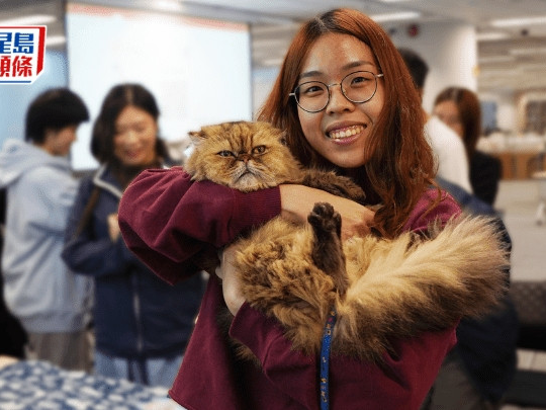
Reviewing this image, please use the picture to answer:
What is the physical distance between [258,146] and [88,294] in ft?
7.82

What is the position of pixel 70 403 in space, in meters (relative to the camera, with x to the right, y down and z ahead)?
(-0.72, 0.70, 2.22)

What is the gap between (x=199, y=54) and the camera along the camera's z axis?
664 centimetres

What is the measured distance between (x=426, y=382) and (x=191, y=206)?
0.48 metres

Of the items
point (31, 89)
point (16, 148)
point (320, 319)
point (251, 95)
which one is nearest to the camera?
point (320, 319)

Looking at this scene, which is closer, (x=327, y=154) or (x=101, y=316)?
(x=327, y=154)

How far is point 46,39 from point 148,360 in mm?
1768

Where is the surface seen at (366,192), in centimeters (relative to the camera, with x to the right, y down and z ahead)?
(19, -3, 130)

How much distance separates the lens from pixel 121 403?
223 centimetres

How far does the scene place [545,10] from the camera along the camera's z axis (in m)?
10.1

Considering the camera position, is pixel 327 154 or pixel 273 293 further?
pixel 327 154

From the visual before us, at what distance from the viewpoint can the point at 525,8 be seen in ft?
31.8

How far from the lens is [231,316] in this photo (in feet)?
3.84

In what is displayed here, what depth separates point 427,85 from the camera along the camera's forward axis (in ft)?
36.4

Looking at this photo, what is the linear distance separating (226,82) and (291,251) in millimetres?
6035

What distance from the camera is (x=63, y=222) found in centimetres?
319

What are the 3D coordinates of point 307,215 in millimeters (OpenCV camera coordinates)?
(61, 18, 1086)

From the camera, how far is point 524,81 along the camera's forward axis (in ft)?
92.6

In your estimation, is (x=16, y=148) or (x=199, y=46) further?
(x=199, y=46)

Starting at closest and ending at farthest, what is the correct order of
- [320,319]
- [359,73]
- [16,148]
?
[320,319] → [359,73] → [16,148]

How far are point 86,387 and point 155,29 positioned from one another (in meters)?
4.60

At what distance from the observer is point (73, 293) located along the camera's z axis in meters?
3.27

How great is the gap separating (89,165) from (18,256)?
2.54m
